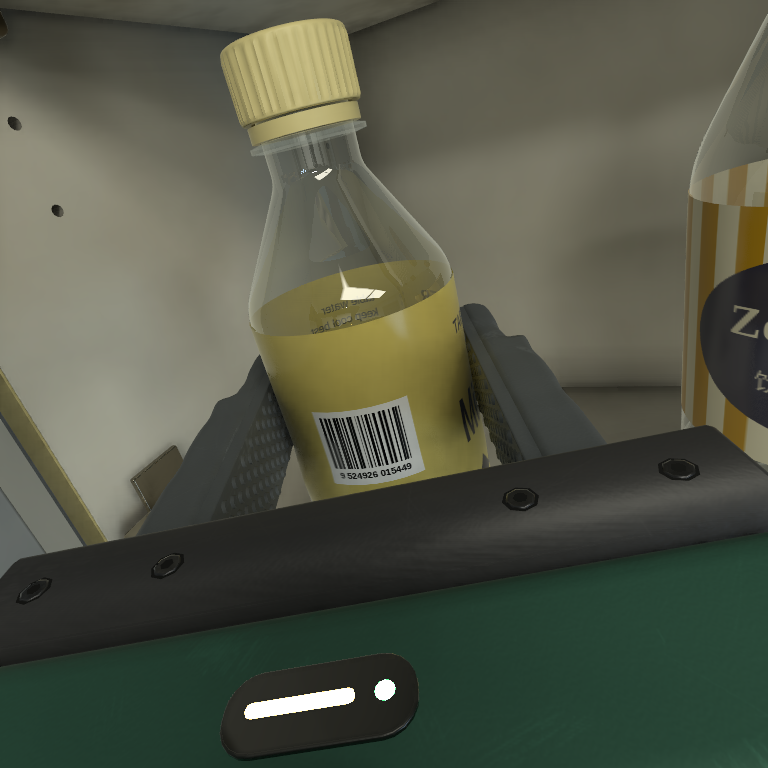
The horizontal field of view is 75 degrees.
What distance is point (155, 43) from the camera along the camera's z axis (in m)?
0.245

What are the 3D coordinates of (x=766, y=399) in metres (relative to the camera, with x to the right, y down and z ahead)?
(0.118, 0.005, 0.156)

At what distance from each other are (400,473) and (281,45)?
105 millimetres

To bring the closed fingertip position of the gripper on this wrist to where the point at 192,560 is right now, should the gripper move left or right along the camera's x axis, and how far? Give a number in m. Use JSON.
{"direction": "left", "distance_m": 0.024}

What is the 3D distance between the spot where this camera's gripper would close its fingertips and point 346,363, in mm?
63

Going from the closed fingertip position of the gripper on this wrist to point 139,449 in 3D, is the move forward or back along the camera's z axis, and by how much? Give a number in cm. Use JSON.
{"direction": "forward", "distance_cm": 4.9}

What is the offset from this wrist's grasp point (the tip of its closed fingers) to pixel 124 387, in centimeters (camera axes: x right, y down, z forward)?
(-11.5, 1.2, 4.3)

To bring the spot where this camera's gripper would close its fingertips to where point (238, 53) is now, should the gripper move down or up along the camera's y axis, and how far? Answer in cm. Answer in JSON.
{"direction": "up", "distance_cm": 6.3}

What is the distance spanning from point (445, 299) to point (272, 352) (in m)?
0.047

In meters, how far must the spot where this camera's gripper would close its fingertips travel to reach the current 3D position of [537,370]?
0.076

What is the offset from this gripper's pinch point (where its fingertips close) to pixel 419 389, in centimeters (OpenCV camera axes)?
(1.2, 1.1, -5.5)

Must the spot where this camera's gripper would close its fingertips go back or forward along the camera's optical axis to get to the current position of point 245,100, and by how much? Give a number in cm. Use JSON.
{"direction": "back", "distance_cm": 6.9}

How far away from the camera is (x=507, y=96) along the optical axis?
35.5cm

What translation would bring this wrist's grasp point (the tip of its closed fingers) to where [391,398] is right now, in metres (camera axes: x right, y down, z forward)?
(0.005, 0.014, -0.057)

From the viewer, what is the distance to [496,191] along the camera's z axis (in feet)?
1.274

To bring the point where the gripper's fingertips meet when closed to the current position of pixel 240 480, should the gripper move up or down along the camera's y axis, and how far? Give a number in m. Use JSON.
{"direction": "down", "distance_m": 0.032}

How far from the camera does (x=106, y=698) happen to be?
54 mm

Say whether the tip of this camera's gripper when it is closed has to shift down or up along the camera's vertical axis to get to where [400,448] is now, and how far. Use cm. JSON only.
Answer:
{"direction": "down", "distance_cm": 2.7}

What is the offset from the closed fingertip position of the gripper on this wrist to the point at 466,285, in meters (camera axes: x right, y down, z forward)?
(0.074, -0.075, 0.250)
